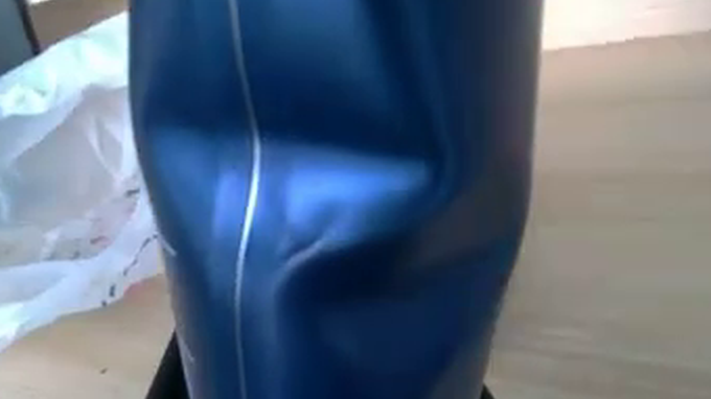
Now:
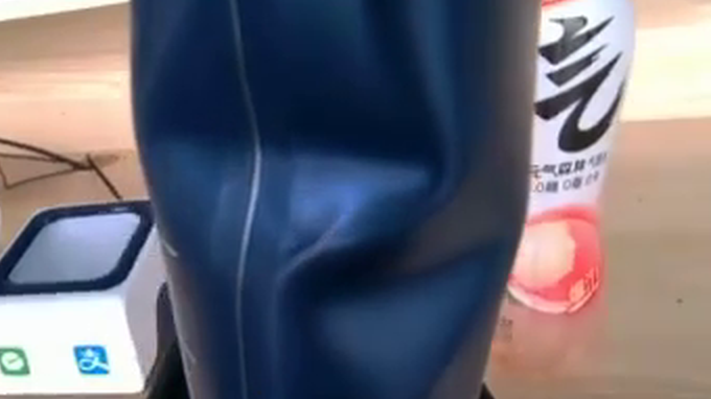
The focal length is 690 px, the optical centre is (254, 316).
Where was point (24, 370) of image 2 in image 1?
hidden
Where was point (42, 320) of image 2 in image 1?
hidden
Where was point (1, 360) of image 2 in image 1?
hidden
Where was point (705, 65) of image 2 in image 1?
out of view
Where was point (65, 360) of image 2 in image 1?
hidden
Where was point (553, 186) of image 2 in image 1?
out of view
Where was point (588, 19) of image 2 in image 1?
out of view
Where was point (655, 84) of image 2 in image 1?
out of view
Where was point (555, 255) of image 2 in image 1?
out of view
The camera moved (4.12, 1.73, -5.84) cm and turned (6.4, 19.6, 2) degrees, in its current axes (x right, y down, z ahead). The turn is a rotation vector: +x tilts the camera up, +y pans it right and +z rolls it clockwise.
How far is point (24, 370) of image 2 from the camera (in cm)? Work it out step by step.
Same point in image 1: hidden, so can't triangulate
Depth by eye ≈ 36.7 cm
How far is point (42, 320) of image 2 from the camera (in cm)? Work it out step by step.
Same point in image 1: hidden, so can't triangulate
Depth by eye ≈ 35.3 cm
